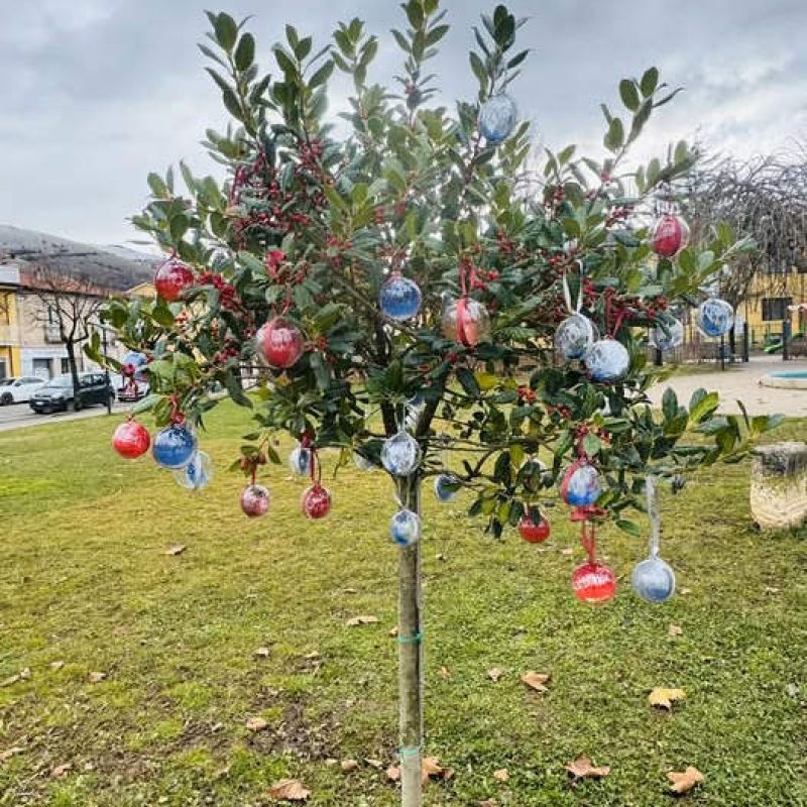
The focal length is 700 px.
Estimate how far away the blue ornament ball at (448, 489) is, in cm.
209.4
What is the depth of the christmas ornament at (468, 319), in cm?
144.9
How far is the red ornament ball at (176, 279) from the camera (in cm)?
157.7
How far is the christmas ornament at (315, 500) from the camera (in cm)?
218.8
